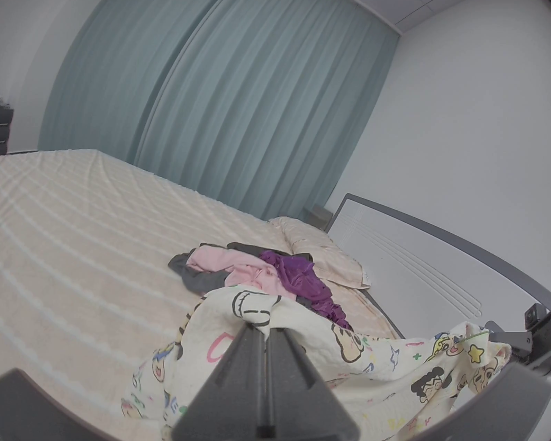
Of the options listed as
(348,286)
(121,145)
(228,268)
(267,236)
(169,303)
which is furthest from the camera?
(121,145)

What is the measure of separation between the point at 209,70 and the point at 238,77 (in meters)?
0.250

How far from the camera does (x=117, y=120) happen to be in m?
1.108

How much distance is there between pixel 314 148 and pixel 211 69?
1107 mm

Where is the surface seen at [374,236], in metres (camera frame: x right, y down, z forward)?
(0.550, 0.087, 0.928)

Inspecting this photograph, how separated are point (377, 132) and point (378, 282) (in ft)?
3.902

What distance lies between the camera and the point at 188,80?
115.3 cm

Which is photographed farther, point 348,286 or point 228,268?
point 348,286

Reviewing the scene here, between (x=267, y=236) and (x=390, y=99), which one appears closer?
(x=267, y=236)

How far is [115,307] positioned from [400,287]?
93.9 centimetres

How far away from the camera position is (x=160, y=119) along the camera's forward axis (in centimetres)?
120.5

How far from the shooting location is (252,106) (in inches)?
51.40

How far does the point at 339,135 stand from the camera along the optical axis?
1.518 m

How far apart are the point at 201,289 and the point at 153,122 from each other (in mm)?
1543

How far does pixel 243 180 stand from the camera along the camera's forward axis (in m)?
1.474

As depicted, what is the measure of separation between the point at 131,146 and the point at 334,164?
183.0cm

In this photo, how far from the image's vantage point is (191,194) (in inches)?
41.16

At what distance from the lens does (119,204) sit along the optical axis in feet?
1.728

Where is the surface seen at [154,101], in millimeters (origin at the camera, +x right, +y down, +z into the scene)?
(-991, -1011, 1139)

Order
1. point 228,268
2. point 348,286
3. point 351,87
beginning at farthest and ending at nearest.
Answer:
1. point 351,87
2. point 348,286
3. point 228,268

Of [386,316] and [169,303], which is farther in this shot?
[386,316]

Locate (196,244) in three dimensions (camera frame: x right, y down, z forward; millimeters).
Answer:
(-266, 80, 567)

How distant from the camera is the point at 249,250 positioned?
601mm
